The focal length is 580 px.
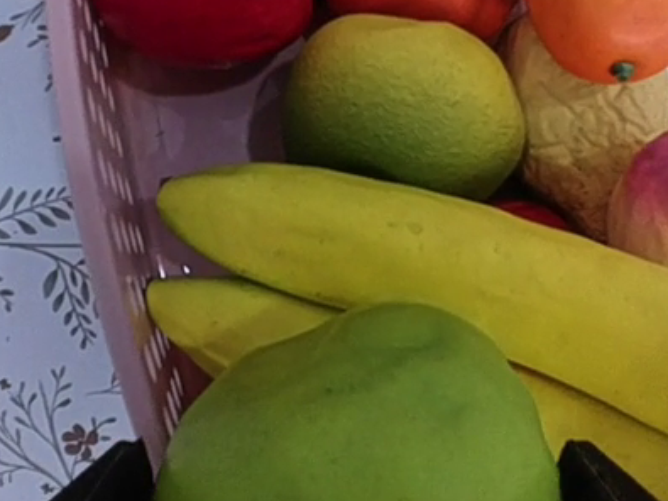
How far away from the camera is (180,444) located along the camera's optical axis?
0.09 meters

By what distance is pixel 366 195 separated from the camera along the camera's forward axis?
13.4cm

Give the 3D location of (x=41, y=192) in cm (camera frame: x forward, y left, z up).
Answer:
(18.1, 10.1, 1.8)

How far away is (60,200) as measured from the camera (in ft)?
0.60

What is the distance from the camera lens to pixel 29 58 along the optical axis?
17.9cm

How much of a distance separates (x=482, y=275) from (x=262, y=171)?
57mm

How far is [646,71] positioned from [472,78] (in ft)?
0.16

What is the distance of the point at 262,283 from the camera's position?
14.1cm

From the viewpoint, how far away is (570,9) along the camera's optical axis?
0.427ft

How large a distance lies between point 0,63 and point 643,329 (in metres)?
0.21

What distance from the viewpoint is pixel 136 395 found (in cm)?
11.0

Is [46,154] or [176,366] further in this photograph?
[46,154]

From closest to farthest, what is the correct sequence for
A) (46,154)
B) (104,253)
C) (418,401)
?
(418,401) → (104,253) → (46,154)

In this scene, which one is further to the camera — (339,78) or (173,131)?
(173,131)

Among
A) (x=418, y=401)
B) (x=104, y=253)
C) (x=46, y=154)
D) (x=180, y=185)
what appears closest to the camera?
(x=418, y=401)

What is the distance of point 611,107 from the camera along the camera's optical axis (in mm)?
162

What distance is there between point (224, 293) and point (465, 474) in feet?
0.27

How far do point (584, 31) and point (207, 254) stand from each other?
111mm

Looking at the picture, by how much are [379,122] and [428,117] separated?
0.01m

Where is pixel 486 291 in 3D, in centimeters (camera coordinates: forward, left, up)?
(12.7, -3.4, -1.0)

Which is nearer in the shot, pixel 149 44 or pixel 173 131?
pixel 149 44

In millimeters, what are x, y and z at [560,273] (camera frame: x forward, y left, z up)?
(123, -51, -6)

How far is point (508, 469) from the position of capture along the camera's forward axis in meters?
0.08
